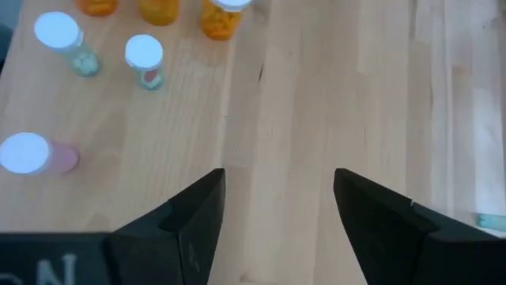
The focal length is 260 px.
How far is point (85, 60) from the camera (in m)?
0.218
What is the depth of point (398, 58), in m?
0.406
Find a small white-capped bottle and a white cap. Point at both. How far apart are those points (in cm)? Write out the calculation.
Small white-capped bottle: at (58, 32), depth ≈ 17.7 cm
White cap: at (143, 48), depth ≈ 19.2 cm
Offset in the image plane ≈ 5.3 cm
Depth offset = 19.2 - 17.7 = 1.5 cm
Total distance = √(offset in the image plane² + depth offset²) = √(5.3² + 1.5²) = 5.5 cm
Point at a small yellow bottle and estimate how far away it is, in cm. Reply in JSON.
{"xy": [222, 11], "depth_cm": 22.6}
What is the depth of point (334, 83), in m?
0.365
